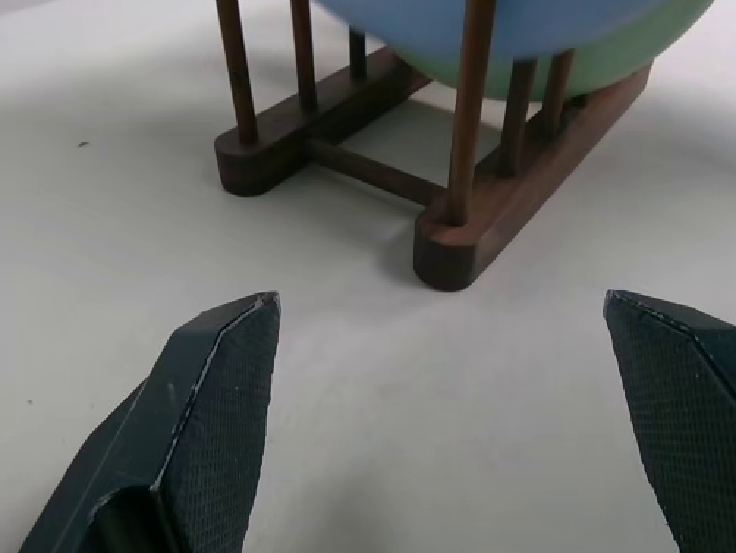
Input: Can you tell if the spot at (179, 484) is more than 30 mm away from the camera?
Output: Yes
Input: Can you tell if the rack near (509, 209) is more than 500 mm away from the camera?
Output: No
Input: Can you tell if the spot at (516, 269) is more than 82 mm away from the camera?
Output: Yes
Input: Can you tell if the spot at (645, 275) is more than 100 mm away from the camera?
Output: Yes
